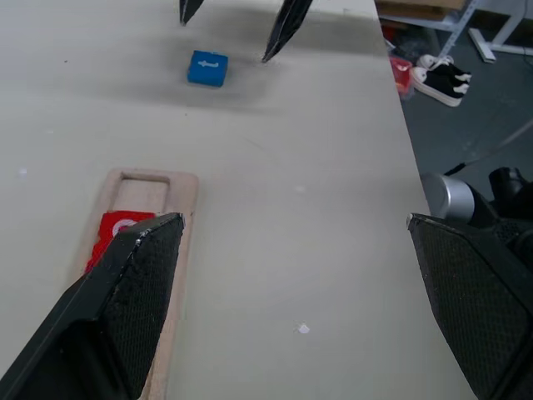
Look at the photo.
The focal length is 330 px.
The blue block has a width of 2.9 cm.
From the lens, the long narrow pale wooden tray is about 20.1 cm away.
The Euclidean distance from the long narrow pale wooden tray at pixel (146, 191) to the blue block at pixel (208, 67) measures 12.2 cm.
